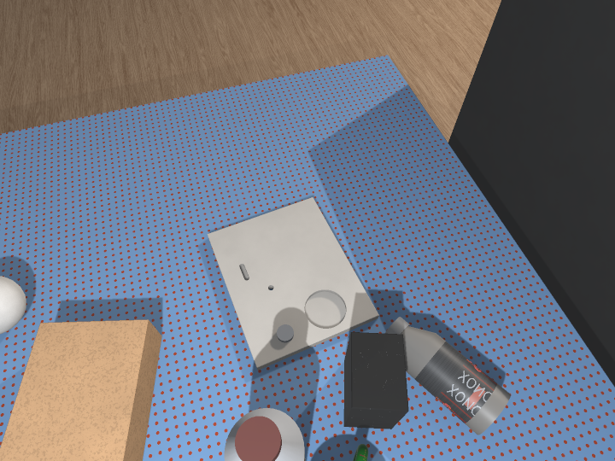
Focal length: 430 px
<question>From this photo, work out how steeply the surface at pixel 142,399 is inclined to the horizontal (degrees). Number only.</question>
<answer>90</answer>
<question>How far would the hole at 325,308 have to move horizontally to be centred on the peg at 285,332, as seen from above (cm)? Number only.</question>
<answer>5.5</answer>
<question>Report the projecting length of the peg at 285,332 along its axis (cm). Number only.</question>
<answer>0.6</answer>
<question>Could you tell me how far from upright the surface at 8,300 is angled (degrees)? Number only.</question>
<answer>26</answer>
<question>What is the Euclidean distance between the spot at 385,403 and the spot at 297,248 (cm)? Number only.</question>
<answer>23.2</answer>
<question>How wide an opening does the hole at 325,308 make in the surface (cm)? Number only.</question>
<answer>4.8</answer>
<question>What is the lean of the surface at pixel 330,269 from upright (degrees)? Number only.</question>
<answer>90</answer>
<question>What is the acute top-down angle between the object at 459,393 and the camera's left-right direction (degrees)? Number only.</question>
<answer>45</answer>
